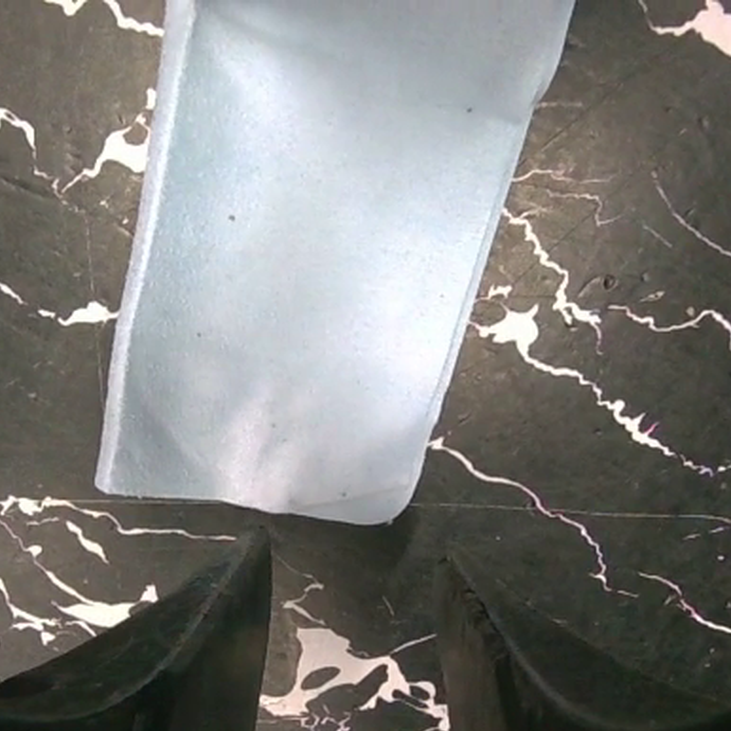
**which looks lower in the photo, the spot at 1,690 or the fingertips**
The spot at 1,690.

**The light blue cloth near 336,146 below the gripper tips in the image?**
No.

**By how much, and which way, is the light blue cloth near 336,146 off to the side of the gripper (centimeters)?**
Left: 0.2 centimeters.

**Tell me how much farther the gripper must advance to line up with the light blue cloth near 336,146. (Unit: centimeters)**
5.0 centimeters.

